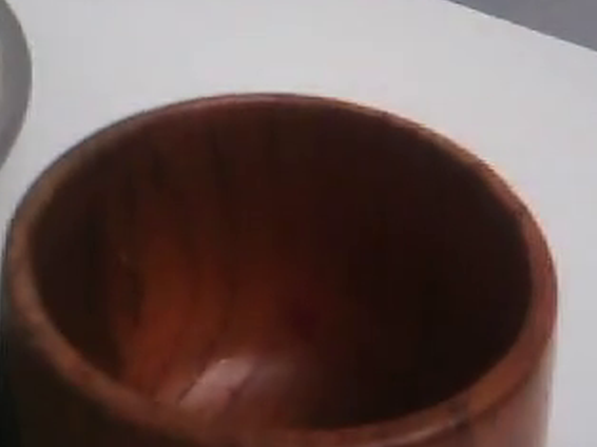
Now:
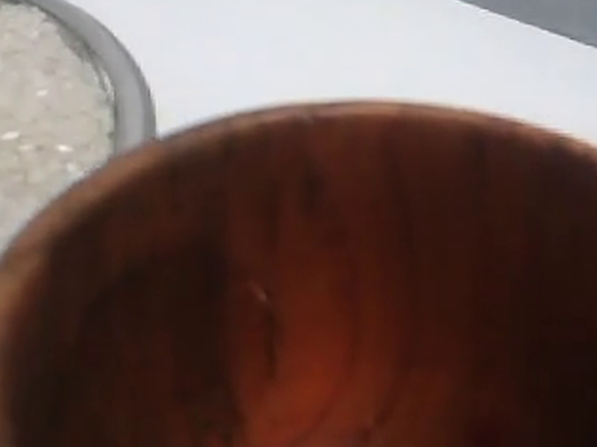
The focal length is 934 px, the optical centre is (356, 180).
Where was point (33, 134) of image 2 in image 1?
out of view
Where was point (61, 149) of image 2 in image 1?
out of view
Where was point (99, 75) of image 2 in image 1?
out of view
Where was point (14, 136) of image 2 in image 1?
out of view
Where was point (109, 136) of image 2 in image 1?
out of view
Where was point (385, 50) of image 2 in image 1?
out of view
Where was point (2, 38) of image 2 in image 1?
out of view
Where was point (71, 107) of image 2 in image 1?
out of view
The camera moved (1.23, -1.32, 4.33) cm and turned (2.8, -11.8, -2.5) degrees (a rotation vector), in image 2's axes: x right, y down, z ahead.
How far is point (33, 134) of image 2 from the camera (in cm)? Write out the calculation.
Match in image 1: out of view, so can't triangulate
Depth by eye ≈ 20.6 cm
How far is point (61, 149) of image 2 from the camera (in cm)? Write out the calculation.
Match in image 1: out of view, so can't triangulate
Depth by eye ≈ 20.1 cm
